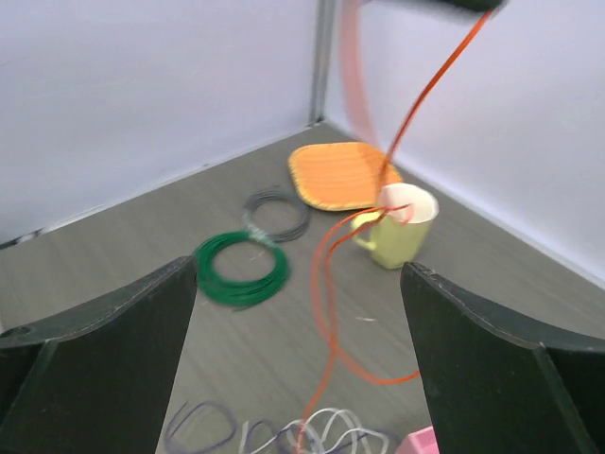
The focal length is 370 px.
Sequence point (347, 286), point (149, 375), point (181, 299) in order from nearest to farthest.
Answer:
point (149, 375) < point (181, 299) < point (347, 286)

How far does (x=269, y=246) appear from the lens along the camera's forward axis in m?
0.57

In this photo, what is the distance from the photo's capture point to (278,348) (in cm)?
46.1

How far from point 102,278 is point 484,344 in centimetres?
54.9

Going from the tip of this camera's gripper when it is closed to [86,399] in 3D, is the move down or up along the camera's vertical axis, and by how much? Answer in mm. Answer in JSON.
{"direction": "down", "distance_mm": 18}

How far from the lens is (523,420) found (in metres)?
0.07

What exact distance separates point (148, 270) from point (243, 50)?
1.470 ft

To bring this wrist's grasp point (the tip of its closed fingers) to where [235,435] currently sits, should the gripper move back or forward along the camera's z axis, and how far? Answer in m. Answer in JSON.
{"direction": "forward", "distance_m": 0.238}

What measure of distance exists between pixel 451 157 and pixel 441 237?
18.3cm

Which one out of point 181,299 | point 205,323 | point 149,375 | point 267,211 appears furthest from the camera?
point 267,211

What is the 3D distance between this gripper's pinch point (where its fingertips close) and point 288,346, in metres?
0.34

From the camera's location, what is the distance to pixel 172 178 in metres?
0.74

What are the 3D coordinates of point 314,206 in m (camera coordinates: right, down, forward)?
(0.018, -0.034, 0.634)

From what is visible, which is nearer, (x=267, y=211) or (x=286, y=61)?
(x=267, y=211)

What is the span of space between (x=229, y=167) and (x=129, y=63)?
241 mm

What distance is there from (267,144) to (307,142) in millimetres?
88

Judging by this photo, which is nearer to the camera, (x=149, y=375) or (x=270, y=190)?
(x=149, y=375)

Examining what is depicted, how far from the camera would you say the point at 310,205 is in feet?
2.16

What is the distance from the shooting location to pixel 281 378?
43.4cm

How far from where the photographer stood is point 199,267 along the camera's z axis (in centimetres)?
53.3

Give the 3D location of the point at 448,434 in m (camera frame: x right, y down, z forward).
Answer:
(0.040, 0.058, 0.102)

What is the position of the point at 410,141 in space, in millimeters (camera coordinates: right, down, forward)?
(221, -176, 765)

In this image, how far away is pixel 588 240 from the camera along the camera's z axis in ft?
1.92

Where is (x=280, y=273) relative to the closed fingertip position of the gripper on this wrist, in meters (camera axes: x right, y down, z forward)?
(-0.031, 0.050, 0.386)

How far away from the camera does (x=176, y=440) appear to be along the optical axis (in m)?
0.38

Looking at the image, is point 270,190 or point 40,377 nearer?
point 40,377

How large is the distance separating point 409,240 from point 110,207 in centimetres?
49.3
